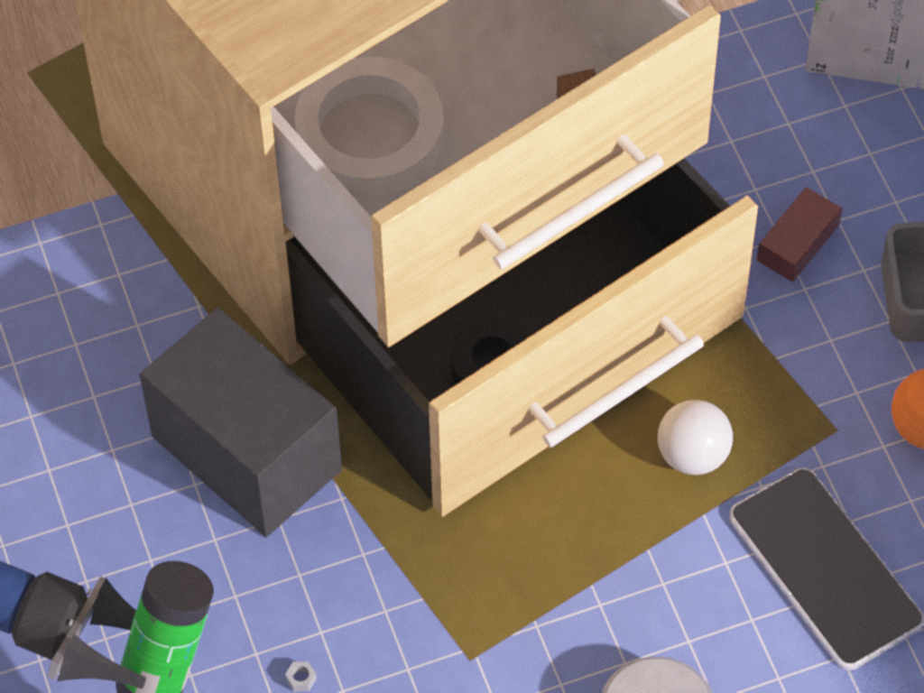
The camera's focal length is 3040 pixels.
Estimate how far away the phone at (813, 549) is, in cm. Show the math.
True size ~ 15.8 cm
Opposite edges: (766, 486), (888, 649)
Apparent size = sqrt((888 - 766)**2 + (649 - 486)**2) = 204 px
Depth = focal length * true size / apparent size = 3040 * 15.8 / 204 = 235.5 cm
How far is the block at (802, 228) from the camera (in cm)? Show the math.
True size ~ 7.4 cm
Opposite edges: (770, 269), (827, 199)
Apparent size = sqrt((827 - 770)**2 + (269 - 199)**2) = 90 px
Depth = focal length * true size / apparent size = 3040 * 7.4 / 90 = 250.0 cm
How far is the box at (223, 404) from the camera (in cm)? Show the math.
True size ~ 16.0 cm
Opposite edges: (164, 352), (320, 489)
Apparent size = sqrt((320 - 164)**2 + (489 - 352)**2) = 208 px
Depth = focal length * true size / apparent size = 3040 * 16.0 / 208 = 233.8 cm
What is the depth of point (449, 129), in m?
2.278
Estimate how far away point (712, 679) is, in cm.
224.1
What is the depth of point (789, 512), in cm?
230.3
